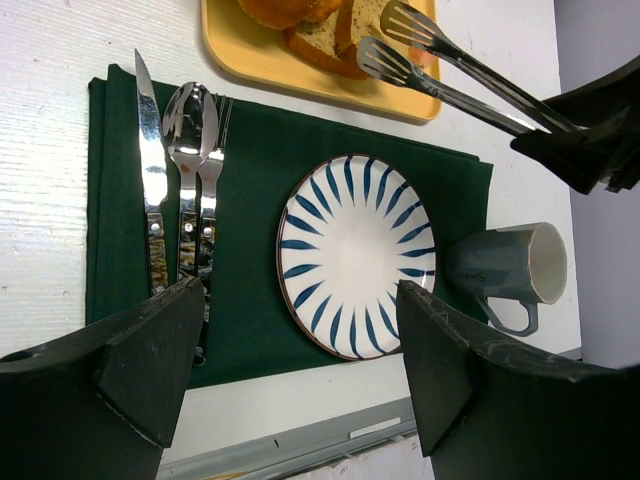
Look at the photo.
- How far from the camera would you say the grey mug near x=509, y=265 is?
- 39.7 centimetres
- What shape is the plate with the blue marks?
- Round
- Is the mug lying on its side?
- Yes, the mug is tipped over on its side.
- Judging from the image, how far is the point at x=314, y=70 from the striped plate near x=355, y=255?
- 19.2 centimetres
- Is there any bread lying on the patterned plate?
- No, the patterned plate is empty.
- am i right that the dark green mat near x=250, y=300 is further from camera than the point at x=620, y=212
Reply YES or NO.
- NO
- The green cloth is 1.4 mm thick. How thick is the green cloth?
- 1.4 mm
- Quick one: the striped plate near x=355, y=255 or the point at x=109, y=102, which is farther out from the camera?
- The striped plate near x=355, y=255
